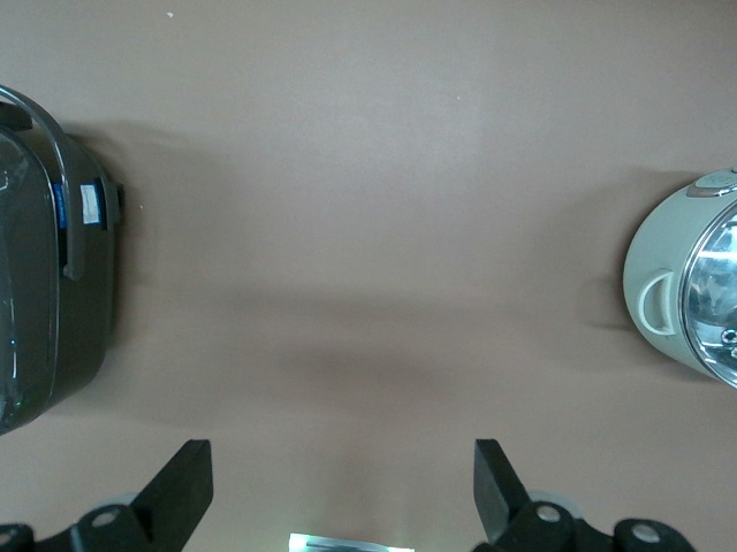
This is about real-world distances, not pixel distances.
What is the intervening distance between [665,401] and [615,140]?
37.2 centimetres

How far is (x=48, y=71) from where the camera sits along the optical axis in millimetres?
567

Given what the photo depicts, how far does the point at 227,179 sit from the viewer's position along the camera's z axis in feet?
1.930

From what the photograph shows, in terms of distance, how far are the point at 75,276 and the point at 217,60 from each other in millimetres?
313

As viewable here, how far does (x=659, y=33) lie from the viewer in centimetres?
54.4

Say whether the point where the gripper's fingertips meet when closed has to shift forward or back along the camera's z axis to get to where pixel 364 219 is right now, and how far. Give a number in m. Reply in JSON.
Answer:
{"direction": "forward", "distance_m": 0.429}

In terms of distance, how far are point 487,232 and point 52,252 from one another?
50.5cm

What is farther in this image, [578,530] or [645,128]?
[645,128]

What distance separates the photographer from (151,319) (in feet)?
2.047

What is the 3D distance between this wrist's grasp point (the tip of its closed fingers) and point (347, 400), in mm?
487

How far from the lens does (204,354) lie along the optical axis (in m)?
0.631

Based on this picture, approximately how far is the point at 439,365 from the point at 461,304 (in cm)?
9.2

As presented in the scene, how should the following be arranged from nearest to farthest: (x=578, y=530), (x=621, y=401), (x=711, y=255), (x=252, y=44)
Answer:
(x=578, y=530)
(x=711, y=255)
(x=252, y=44)
(x=621, y=401)

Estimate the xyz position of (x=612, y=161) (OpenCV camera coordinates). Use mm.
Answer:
(310, -155, 572)

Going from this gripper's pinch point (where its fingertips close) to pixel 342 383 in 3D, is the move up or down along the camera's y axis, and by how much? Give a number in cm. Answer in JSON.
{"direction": "down", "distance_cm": 8.3}

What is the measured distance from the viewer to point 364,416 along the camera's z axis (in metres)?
0.641

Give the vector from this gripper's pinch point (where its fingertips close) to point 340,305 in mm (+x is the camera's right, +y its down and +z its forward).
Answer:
(-33, -29, 450)

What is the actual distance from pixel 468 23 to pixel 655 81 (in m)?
0.246

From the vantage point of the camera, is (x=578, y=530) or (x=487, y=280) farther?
(x=487, y=280)

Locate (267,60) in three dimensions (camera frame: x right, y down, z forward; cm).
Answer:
(-13.2, -27.9, 56.0)

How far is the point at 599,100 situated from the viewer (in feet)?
1.835

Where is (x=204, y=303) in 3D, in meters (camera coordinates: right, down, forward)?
(-0.233, 0.031, 0.618)

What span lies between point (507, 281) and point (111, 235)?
0.514 m

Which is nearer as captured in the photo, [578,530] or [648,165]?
[578,530]

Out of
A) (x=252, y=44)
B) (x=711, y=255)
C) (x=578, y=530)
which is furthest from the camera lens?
(x=252, y=44)

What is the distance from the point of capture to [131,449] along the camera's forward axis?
660mm

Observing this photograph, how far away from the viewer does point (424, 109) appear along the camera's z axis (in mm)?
567
